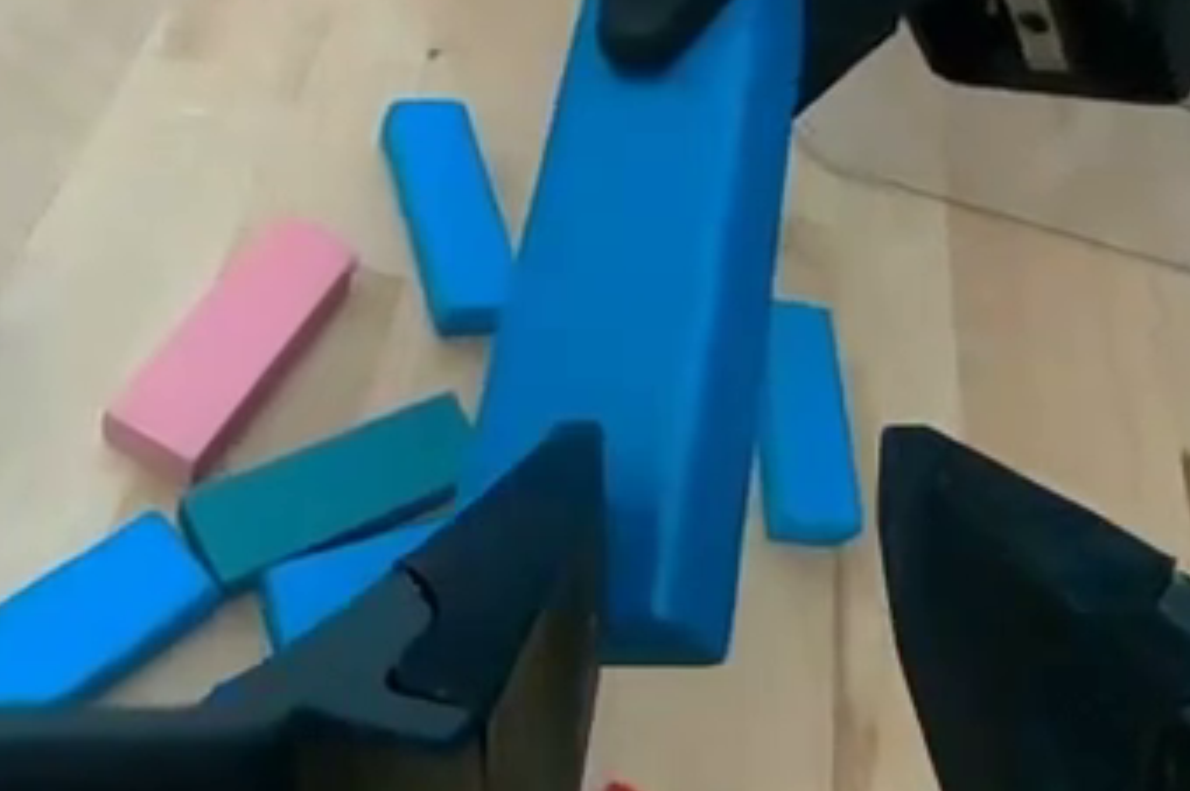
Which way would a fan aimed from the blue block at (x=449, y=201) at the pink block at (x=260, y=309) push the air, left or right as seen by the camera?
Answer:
left
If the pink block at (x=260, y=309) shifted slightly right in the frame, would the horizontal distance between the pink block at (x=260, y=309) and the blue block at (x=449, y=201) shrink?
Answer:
yes
